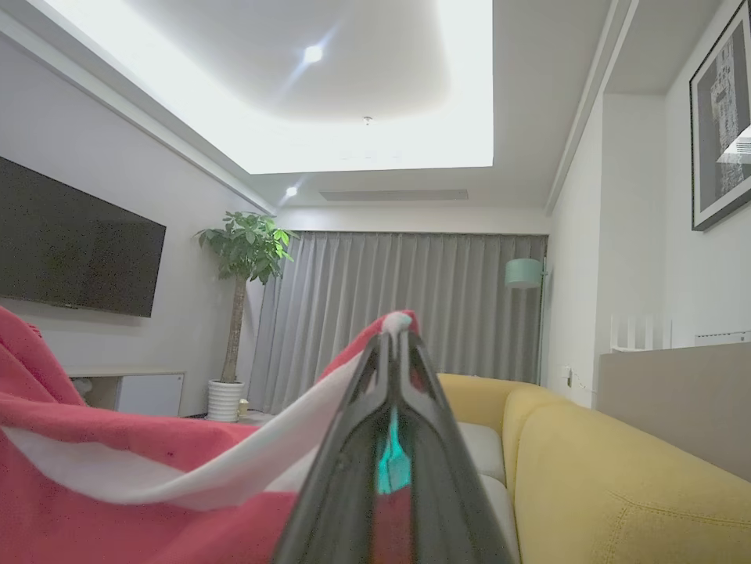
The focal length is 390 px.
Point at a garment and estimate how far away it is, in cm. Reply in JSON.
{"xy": [23, 441], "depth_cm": 15.9}
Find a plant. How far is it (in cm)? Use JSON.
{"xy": [249, 245], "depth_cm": 360.2}
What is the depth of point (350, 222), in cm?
433.8
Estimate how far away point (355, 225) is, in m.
4.32
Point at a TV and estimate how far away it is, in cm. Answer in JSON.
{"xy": [47, 245], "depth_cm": 221.1}
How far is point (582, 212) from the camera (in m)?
2.26
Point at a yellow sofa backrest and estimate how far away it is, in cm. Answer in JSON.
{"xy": [624, 500], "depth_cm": 49.5}
